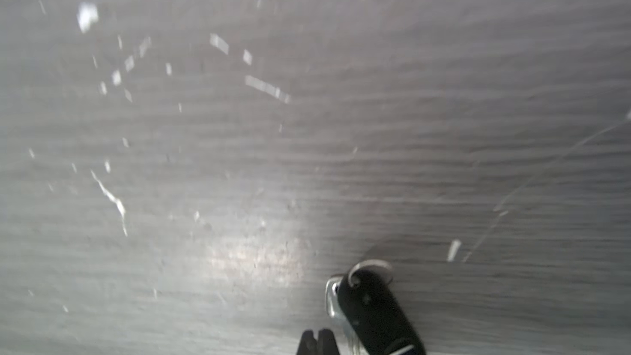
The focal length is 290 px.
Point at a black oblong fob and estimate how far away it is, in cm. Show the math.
Position in the image: (372, 310)
Edge pixels: (359, 339), (403, 312)
Size in the image = √((403 - 359)² + (339 - 312)²) = 52 px
Actual size ≈ 2.1 cm
Depth = focal length · actual size / size in the image = 290 · 2.1 / 52 = 11.7 cm
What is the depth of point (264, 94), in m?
0.120
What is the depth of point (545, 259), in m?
0.109
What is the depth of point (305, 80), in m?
0.117
